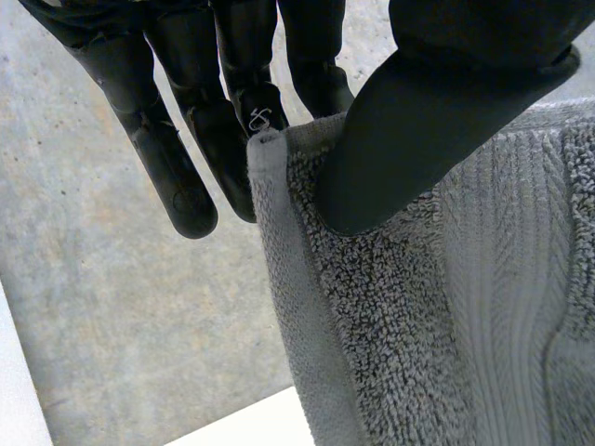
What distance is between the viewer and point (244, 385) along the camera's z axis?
67.7 cm

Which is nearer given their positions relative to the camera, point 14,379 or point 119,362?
point 14,379

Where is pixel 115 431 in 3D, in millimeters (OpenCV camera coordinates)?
(-308, 347, 610)

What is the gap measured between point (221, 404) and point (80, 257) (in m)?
0.360

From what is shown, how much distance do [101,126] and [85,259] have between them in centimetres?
23.5

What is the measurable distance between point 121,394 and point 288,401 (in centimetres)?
28.7

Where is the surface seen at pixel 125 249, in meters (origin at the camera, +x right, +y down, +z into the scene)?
(-0.303, 0.041, 0.638)

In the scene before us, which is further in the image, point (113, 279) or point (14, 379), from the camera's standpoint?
point (113, 279)

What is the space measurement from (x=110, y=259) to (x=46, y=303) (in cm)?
11.7

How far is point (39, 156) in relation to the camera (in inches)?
24.04

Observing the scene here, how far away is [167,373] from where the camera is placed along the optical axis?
64.1 cm

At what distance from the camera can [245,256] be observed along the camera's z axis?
0.699 meters

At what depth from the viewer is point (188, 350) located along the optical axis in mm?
655

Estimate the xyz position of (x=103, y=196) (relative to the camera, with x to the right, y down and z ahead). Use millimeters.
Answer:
(-340, -52, 634)

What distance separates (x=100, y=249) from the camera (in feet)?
2.057

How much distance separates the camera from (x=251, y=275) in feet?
2.294

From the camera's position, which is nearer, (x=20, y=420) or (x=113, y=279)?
(x=20, y=420)

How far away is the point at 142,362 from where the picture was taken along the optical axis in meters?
0.632

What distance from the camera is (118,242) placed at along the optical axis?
0.635 meters

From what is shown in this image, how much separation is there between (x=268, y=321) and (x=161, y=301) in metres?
0.200

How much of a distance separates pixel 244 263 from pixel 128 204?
233 mm
